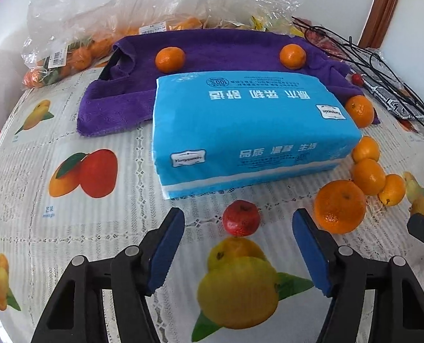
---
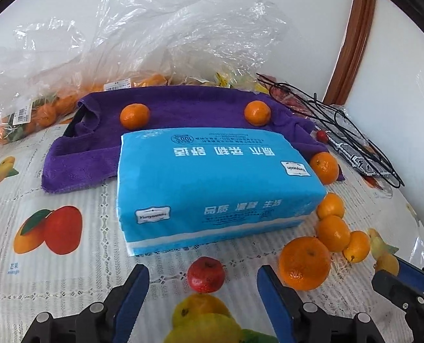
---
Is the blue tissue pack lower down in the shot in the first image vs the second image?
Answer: no
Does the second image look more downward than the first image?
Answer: no
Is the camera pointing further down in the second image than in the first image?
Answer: no
